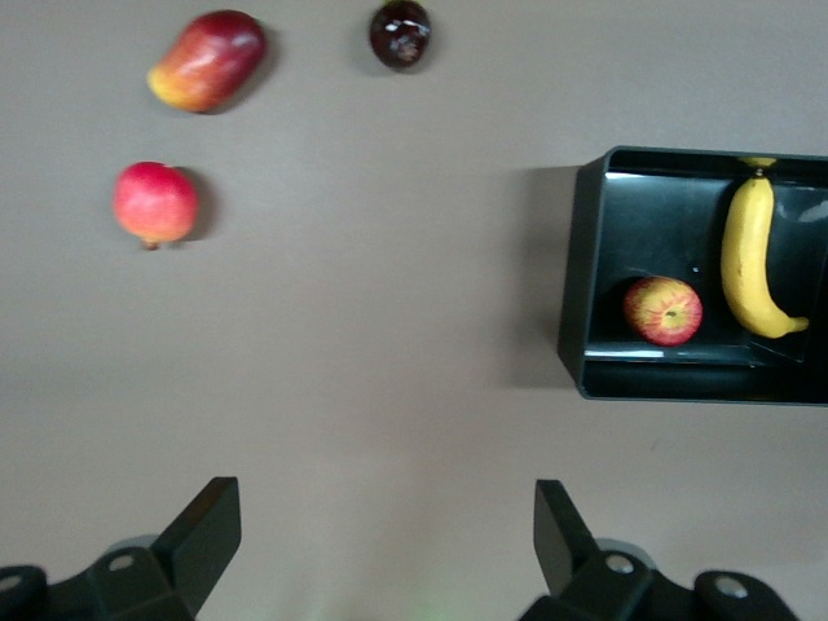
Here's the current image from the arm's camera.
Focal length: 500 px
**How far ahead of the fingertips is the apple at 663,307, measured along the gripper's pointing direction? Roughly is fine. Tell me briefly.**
36 centimeters ahead.

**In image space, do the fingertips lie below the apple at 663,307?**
Yes.

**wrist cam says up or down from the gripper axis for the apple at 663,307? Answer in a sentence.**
The answer is up.

